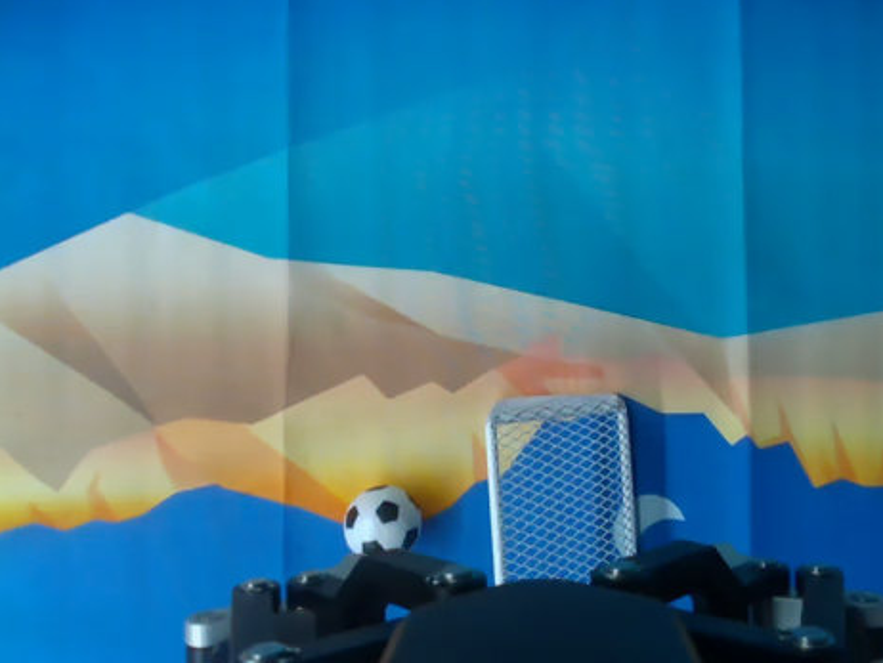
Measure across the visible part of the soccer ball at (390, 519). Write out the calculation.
Actual size ≈ 3.3 cm
Endpoints: (344, 519), (421, 519)
Size in pixels = 421 − 344 = 77 px
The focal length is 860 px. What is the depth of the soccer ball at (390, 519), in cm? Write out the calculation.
Depth = focal length × actual size ÷ size in pixels = 860 × 3.3 ÷ 77 = 36.9 cm
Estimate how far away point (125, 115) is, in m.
0.405
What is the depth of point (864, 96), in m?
0.410
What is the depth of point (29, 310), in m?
0.403
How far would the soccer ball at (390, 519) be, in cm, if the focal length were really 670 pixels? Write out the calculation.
Depth = focal length × actual size ÷ size in pixels = 670 × 3.3 ÷ 77 = 28.7 cm
